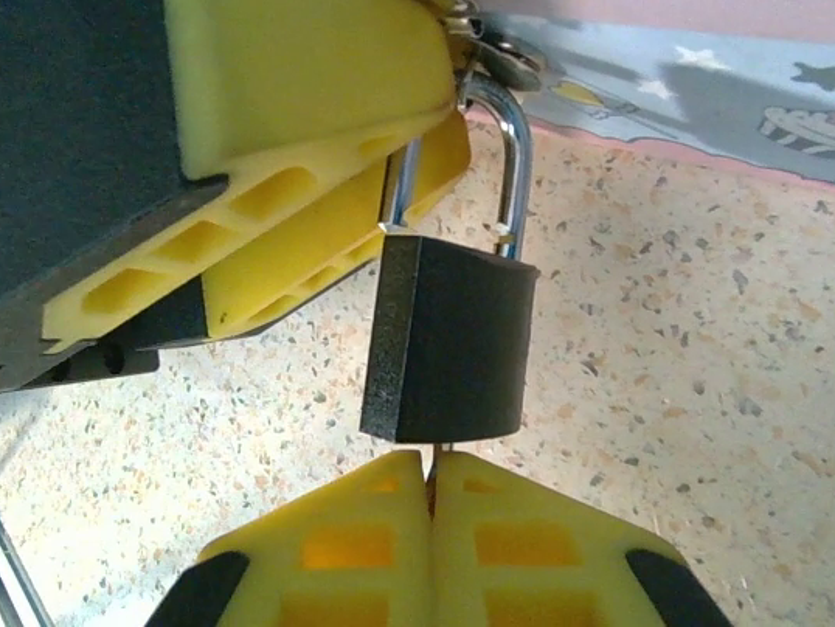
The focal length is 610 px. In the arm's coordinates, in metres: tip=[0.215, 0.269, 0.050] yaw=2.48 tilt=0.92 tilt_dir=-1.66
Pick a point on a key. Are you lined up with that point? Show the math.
Key: pixel (432, 483)
Spot straight below the gripper: (550, 472)
Error right in the picture ≈ 0.007 m, ignoring height (the point only appears left of the landing spot because of the viewpoint)
Error up in the picture ≈ 0.001 m
Picture right, in the arm's axes = (cos(yaw), sin(yaw)) = (cos(2.48), sin(2.48)) = (-0.789, 0.614)
Picture up, in the arm's axes = (-sin(yaw), cos(yaw)) = (-0.614, -0.789)
Move = error right · picture right + error up · picture up = 0.007 · (-0.789, 0.614) + 0.001 · (-0.614, -0.789) = (-0.006, 0.004) m
Goal = tip + move = (0.215, 0.269) + (-0.006, 0.004) = (0.209, 0.273) m
Distance to move = √((-0.006)² + 0.004²) = 0.007 m
Lined up (within 0.02 m)? 0.007 < 0.02, so yes
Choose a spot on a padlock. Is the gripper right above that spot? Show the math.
Padlock: pixel (447, 340)
Spot straight below the gripper: (550, 472)
Error right in the picture ≈ 0.010 m, ignoring height (the point only appears left of the landing spot because of the viewpoint)
Error up in the picture ≈ 0.020 m
Picture right, in the arm's axes = (cos(yaw), sin(yaw)) = (cos(2.48), sin(2.48)) = (-0.789, 0.614)
Picture up, in the arm's axes = (-sin(yaw), cos(yaw)) = (-0.614, -0.789)
Move = error right · picture right + error up · picture up = 0.010 · (-0.789, 0.614) + 0.020 · (-0.614, -0.789) = (-0.020, -0.010) m
Goal = tip + move = (0.215, 0.269) + (-0.020, -0.010) = (0.195, 0.259) m
Distance to move = √((-0.020)² + (-0.010)²) = 0.022 m
Lined up (within 0.02 m)? 0.022 ≥ 0.02, so no
